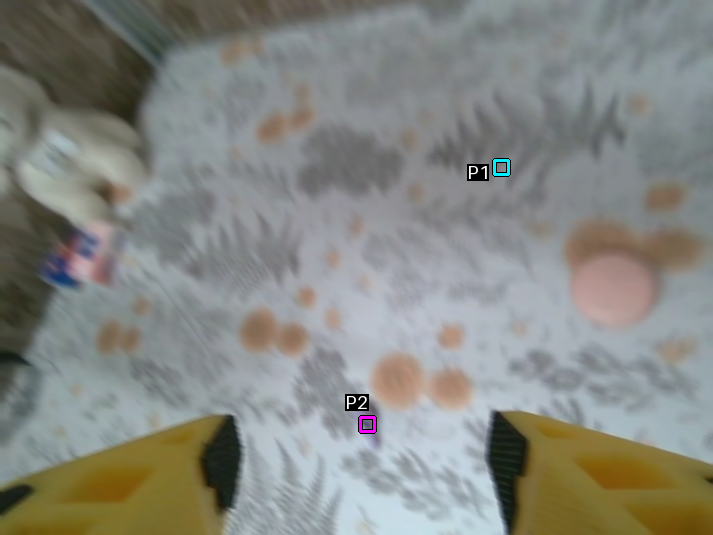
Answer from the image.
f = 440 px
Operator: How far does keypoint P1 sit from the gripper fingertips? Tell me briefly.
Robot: Keypoint P1 is 31 cm away.
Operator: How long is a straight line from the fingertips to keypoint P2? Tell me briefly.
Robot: I'd put it at 24 cm.
